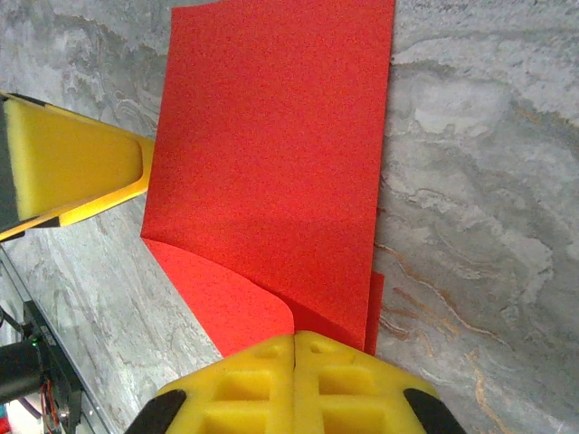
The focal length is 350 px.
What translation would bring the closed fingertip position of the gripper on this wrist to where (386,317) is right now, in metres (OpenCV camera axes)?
(0.031, -0.001, 0.026)

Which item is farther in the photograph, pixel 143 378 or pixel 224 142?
pixel 143 378

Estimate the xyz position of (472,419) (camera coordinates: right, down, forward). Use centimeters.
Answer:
(5.3, 5.9, 10.3)

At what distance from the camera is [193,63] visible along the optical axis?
159 mm

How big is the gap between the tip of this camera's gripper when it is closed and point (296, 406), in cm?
3.4

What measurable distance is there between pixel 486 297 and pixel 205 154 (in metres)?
0.12

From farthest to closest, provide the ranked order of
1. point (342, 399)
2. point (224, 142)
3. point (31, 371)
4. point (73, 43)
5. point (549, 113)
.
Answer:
point (31, 371) > point (73, 43) > point (224, 142) > point (549, 113) > point (342, 399)

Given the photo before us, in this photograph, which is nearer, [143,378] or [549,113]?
[549,113]

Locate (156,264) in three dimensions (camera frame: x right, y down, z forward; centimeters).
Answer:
(-8.6, 3.0, 22.7)

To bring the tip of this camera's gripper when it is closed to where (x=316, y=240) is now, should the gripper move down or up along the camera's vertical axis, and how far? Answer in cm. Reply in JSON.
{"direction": "up", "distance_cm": 2.7}

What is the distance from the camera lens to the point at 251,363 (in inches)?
2.93

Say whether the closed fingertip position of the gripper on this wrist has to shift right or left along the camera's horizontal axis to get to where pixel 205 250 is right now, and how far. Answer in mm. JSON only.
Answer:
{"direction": "left", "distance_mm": 38}

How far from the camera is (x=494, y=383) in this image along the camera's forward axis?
0.322 ft

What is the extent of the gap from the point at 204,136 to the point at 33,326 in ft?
1.50

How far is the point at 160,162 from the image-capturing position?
0.544 ft

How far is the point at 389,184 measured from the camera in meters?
0.12

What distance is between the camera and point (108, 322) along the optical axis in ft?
0.96

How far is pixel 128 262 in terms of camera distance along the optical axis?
25.7 centimetres

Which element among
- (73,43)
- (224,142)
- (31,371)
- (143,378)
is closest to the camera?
(224,142)

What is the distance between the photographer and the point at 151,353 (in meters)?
0.24

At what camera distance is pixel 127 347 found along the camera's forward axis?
272 millimetres

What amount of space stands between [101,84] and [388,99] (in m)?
0.24

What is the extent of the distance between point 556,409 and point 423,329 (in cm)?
3.6

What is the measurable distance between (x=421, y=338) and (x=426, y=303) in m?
0.01

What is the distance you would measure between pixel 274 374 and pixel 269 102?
10.3 cm

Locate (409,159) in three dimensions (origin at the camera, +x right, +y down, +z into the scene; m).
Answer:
(0.037, -0.018, 0.110)

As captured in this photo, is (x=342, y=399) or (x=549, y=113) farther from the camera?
(x=549, y=113)
